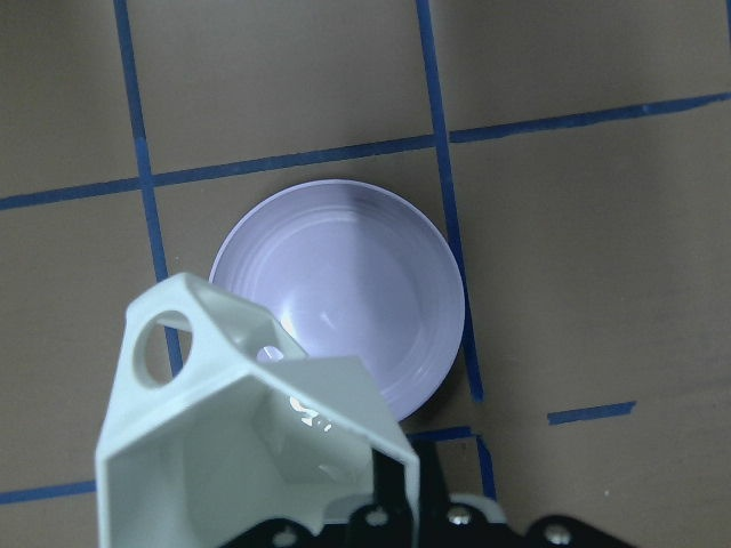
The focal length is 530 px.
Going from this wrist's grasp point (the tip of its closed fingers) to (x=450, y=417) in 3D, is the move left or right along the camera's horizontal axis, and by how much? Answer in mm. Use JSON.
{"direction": "right", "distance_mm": 55}

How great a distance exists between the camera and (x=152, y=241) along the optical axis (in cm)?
42.7

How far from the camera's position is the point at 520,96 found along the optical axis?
42.5 centimetres

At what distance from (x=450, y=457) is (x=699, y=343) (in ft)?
0.748

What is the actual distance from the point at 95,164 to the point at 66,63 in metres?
0.083

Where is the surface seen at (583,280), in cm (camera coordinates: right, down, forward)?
(17.5, 0.6, 43.4)

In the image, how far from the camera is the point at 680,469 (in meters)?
0.443

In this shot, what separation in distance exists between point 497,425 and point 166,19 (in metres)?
0.423

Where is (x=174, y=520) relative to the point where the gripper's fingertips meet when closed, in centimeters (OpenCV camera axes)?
(-7.2, 1.7, 0.1)

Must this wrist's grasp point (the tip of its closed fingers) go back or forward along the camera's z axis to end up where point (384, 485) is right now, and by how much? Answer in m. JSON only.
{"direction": "back", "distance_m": 0.032}

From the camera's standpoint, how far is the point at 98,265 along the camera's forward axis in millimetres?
427

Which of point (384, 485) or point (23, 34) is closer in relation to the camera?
point (384, 485)

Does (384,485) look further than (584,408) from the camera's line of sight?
No

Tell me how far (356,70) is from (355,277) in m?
0.166

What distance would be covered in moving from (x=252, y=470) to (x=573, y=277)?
32.3cm

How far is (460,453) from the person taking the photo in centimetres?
44.0

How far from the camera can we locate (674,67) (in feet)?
1.400

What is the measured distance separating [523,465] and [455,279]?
0.558 ft

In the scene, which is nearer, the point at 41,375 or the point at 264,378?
the point at 264,378

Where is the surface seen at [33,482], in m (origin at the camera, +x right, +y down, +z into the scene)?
(-0.279, 0.174, 0.436)

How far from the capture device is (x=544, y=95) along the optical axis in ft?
1.397

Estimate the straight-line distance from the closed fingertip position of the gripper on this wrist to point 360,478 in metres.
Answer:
0.052

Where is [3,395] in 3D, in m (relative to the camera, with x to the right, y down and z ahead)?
(-0.301, 0.101, 0.432)

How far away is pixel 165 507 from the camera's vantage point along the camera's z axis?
0.159m

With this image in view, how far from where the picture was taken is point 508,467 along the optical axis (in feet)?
1.446
